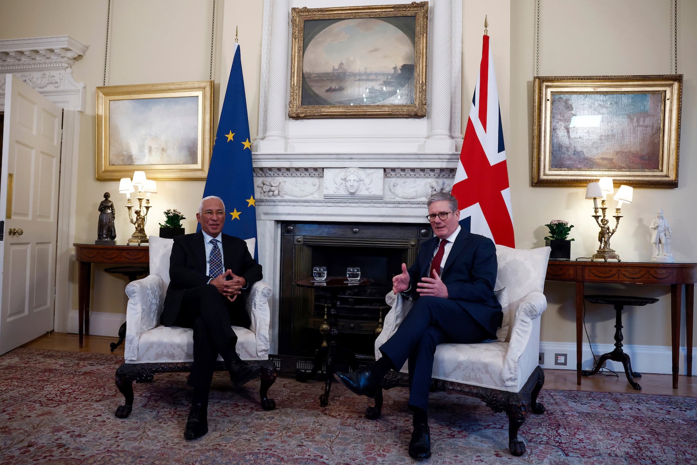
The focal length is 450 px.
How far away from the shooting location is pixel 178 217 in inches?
170

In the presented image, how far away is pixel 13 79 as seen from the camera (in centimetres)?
394

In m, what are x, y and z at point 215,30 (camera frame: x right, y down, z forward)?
(-1.35, -2.05, 4.63)

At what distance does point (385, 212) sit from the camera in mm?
3963

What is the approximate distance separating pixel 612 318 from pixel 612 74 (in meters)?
2.19

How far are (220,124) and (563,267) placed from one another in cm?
311

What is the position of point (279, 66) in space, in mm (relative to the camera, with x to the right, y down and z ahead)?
(-625, -1508, 4141)

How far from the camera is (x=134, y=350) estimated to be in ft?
8.71

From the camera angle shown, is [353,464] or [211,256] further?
[211,256]

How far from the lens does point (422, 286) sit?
256cm

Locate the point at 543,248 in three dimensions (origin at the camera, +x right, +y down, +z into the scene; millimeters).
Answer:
(1179, 95, 2750)

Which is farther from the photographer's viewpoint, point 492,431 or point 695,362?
point 695,362

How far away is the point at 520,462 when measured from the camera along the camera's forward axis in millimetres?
2174

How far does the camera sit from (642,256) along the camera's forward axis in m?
3.99

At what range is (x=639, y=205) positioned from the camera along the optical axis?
4004 mm

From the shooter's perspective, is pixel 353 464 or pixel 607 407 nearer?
pixel 353 464

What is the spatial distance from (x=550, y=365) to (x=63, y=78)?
5660 millimetres

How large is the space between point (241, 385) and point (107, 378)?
54.6 inches

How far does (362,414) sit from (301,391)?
59 centimetres

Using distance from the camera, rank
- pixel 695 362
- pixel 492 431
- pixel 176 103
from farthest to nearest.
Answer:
pixel 176 103, pixel 695 362, pixel 492 431

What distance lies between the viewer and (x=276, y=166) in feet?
13.2

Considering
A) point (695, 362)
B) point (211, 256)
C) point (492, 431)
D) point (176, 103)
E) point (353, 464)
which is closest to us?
point (353, 464)

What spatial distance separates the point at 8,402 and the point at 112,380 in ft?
2.07
